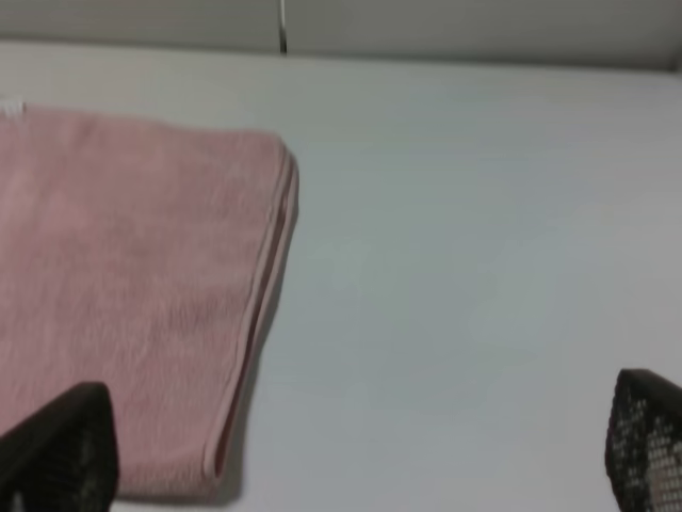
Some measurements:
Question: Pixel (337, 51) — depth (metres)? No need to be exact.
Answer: roughly 0.71 metres

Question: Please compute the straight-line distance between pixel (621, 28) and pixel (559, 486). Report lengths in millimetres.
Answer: roughly 512 millimetres

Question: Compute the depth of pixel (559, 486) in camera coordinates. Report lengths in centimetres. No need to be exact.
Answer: roughly 37 centimetres

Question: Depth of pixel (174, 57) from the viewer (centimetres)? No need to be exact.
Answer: roughly 66 centimetres

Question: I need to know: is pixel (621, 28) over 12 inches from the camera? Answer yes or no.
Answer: yes

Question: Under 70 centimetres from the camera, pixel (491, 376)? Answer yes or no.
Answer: yes

